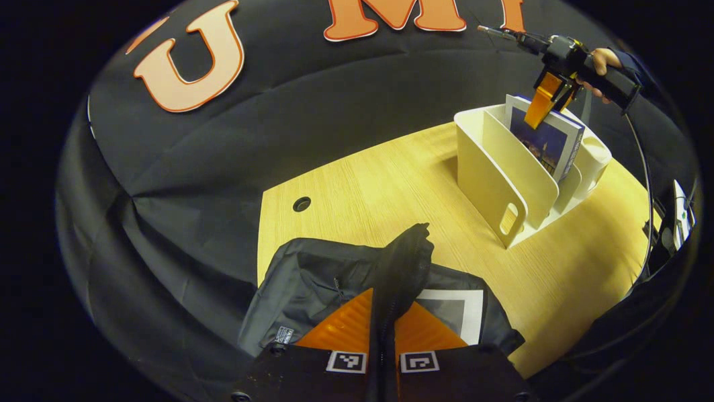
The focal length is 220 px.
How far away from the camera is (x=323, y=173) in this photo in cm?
66.3

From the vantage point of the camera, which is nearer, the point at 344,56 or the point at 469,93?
the point at 344,56

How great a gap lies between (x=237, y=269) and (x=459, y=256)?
79.2 centimetres

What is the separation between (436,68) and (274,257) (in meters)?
0.656

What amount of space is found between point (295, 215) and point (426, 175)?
369 millimetres

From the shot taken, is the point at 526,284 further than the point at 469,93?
No

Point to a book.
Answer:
[457, 309]

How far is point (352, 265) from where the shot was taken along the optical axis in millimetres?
342

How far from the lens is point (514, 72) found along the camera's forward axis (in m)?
0.464

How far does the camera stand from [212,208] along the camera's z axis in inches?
26.29

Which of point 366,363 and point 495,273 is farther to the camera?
point 495,273

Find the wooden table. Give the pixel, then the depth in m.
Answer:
[376,191], 0.542 m

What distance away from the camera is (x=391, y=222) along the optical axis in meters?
0.463

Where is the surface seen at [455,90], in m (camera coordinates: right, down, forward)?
(0.291, -0.391, 0.527)

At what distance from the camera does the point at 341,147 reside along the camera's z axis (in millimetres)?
630

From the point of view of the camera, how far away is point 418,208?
469mm

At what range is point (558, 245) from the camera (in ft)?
0.934

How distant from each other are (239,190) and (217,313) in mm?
472

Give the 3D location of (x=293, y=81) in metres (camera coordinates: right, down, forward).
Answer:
(-0.153, -0.314, 0.414)

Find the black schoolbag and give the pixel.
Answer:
(313, 286)
